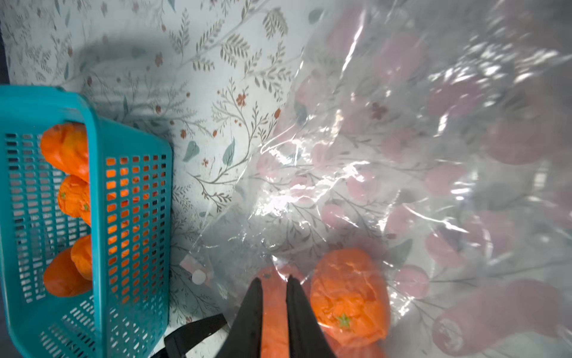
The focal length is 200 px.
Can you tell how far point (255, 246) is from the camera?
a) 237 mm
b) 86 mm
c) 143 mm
a) 237 mm

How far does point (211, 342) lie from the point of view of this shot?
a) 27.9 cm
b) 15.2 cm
a) 27.9 cm

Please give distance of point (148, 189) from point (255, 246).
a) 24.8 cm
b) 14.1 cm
b) 14.1 cm

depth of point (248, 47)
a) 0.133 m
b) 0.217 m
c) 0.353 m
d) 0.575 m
b) 0.217 m

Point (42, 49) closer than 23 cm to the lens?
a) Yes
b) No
b) No

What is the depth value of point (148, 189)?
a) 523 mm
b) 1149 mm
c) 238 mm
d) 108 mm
c) 238 mm

